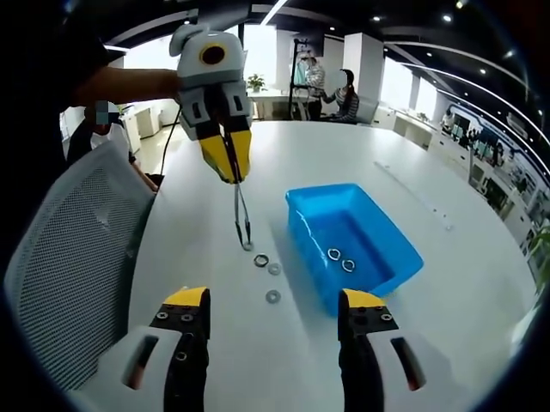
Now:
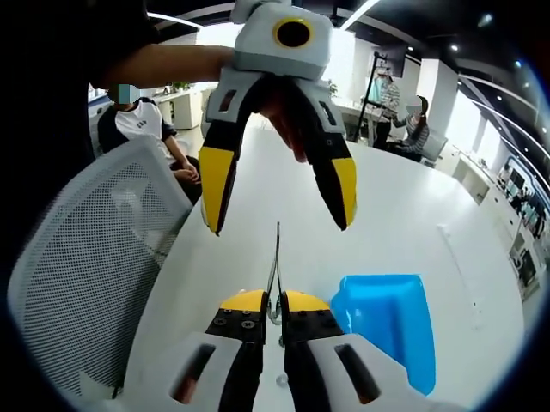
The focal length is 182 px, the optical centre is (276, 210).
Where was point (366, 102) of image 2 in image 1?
[292, 87]
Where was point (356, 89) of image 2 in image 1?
[281, 77]
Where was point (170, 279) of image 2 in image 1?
[149, 251]
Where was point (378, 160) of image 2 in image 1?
[310, 129]
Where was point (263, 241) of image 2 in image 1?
[219, 200]
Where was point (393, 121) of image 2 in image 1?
[322, 98]
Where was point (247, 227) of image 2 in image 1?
[203, 195]
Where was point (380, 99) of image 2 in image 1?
[305, 81]
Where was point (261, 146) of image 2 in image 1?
hidden
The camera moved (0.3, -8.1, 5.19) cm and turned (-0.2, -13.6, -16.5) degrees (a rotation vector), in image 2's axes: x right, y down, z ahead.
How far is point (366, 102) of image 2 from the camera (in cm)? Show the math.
Match in image 1: (292, 87)
Lens distortion: too large to triangulate
Depth ≈ 140.8 cm
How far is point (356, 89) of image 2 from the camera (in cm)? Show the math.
Match in image 1: (281, 77)
Lens distortion: too large to triangulate
Depth ≈ 274.4 cm
